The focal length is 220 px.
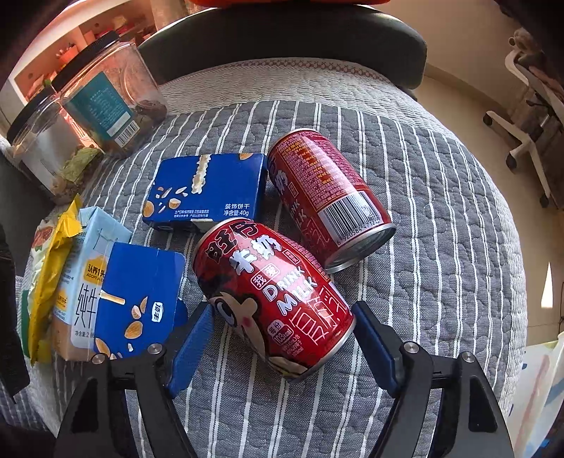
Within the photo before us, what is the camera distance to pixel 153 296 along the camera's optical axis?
123 mm

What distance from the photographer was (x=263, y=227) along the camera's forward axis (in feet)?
0.36

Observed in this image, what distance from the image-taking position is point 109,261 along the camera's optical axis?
128mm

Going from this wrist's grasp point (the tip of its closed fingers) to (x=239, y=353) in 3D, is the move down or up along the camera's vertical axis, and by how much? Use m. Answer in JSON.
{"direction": "down", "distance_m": 0.032}

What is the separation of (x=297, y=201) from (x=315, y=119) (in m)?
0.12

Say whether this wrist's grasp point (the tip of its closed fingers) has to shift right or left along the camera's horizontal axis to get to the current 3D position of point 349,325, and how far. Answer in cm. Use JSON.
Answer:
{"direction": "right", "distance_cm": 2.9}

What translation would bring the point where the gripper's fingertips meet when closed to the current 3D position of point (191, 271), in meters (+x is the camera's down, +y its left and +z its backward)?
(-0.019, 0.069, -0.021)

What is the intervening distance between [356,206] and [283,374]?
90mm

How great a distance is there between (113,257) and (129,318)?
0.05 meters

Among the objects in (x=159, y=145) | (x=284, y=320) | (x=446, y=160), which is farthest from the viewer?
(x=159, y=145)

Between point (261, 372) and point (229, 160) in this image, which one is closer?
point (261, 372)

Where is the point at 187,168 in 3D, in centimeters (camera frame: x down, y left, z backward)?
(-6.2, 7.5, -15.1)

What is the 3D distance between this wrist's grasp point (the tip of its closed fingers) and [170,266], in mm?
80

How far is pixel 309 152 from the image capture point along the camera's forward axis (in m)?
0.12

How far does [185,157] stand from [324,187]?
120 millimetres

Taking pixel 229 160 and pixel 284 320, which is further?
pixel 229 160

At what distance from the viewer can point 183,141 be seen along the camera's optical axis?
0.617ft

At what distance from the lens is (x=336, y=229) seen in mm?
102

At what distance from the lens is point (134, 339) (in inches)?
4.38

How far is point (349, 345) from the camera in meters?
0.12

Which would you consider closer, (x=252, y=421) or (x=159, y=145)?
(x=252, y=421)

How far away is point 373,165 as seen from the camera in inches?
6.55

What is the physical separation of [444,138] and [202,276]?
273 mm

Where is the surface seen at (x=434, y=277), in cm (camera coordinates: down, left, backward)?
(2.2, -11.3, -13.2)

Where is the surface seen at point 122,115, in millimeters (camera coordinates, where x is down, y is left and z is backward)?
(-145, 175, -155)

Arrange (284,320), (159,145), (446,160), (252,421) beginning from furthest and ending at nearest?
(159,145) → (446,160) → (252,421) → (284,320)
